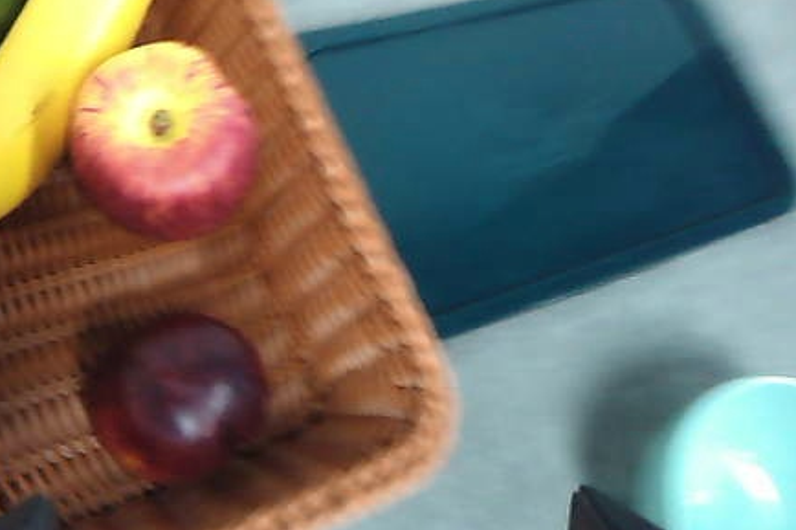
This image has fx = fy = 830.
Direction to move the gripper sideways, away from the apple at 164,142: right.
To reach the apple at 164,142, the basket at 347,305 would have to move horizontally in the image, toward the left.
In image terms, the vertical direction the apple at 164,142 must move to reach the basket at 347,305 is down.
